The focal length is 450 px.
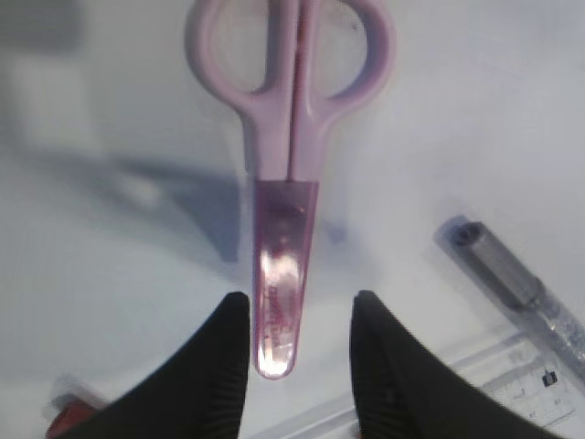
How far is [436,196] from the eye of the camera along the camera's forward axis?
0.467ft

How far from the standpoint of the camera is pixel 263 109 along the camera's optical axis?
127mm

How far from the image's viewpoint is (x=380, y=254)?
146 millimetres

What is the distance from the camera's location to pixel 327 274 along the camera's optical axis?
146 mm

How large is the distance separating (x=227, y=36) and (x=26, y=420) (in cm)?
13.7

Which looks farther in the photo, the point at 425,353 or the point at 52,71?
the point at 52,71

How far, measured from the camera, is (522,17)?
129 mm

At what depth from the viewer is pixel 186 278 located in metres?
0.14

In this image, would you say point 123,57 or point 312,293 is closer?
point 123,57

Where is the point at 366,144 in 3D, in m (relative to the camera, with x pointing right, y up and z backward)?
(0.022, 0.018, -0.134)

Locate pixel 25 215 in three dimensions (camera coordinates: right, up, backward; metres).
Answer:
(-0.076, -0.003, -0.128)

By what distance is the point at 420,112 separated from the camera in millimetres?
134

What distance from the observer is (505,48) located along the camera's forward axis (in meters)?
0.13

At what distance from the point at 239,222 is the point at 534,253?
0.327ft

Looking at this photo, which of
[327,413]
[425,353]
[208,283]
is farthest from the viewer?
[327,413]

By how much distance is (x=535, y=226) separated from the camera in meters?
0.15

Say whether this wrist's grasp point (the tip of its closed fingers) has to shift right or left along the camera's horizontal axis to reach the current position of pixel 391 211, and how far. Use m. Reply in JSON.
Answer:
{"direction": "right", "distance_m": 0.029}

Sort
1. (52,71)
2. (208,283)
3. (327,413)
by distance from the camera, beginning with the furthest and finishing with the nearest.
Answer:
(327,413)
(208,283)
(52,71)

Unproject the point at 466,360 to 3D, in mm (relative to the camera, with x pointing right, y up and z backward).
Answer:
(62, -56, -163)

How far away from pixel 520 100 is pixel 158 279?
0.402ft

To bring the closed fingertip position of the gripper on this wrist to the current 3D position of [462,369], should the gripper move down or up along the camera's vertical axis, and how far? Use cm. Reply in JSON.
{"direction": "down", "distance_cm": 2.8}

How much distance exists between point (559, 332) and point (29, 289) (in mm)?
168

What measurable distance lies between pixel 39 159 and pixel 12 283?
0.04 metres

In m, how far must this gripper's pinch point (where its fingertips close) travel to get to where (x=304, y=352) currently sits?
0.04

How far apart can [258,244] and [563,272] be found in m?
0.11

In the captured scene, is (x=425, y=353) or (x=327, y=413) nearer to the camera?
(x=425, y=353)

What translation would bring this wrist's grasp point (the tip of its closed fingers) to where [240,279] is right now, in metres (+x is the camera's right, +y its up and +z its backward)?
(-0.019, 0.008, -0.022)
